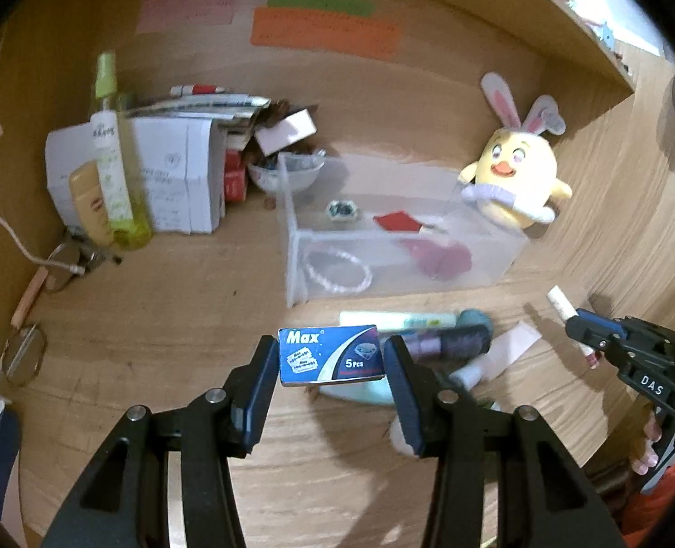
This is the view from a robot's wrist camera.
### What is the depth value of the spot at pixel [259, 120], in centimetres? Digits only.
28.9

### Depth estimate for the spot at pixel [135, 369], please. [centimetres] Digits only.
16.4

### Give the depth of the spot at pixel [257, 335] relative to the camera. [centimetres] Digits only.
21.2

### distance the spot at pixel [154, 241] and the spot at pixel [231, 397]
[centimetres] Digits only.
27.3

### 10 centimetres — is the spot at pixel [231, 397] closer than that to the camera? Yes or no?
yes

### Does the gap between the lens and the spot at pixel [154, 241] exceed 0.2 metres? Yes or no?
yes

